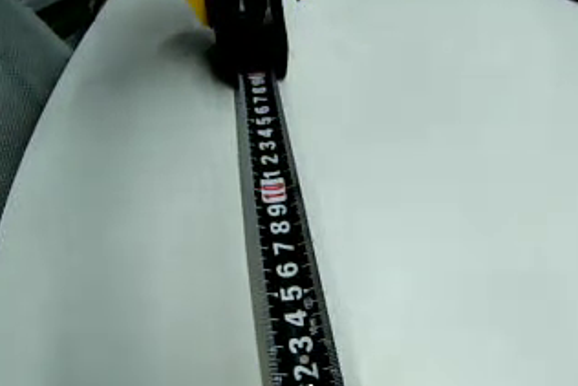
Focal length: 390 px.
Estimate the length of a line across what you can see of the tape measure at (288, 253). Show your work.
Physical span ≈ 2.6 cm
Endpoints: (248, 263), (311, 249)
Span in the image = sqrt((311 - 248)^2 + (263 - 249)^2) = 65 px
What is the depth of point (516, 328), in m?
0.14
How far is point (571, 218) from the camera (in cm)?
16.2
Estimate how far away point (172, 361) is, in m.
0.14
